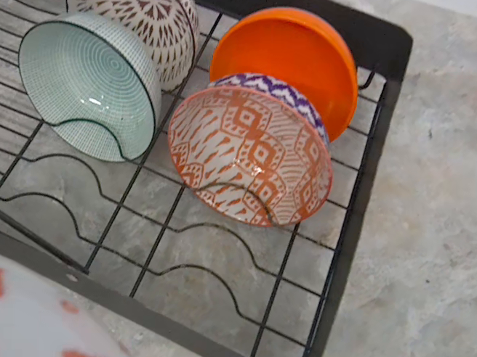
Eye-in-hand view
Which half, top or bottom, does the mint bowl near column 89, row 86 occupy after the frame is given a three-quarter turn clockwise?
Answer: bottom
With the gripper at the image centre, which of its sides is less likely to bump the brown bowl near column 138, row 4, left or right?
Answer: right
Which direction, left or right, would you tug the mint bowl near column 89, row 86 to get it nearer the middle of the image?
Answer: right
